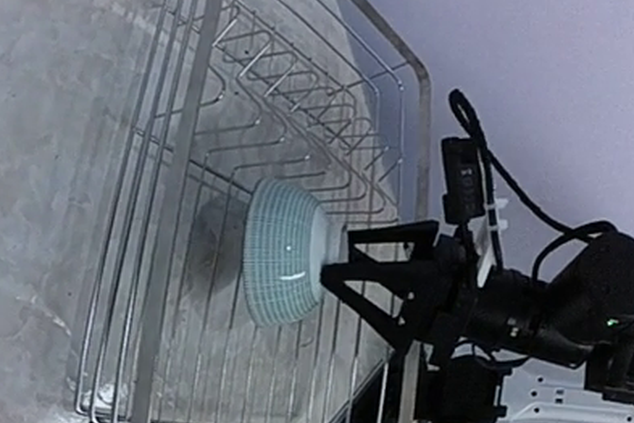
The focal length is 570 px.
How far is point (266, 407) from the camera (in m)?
0.504
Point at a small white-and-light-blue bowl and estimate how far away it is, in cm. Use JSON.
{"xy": [292, 239], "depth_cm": 37.4}
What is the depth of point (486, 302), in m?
0.356
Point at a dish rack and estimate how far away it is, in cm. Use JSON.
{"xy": [278, 75], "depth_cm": 56.0}
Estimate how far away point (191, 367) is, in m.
0.441
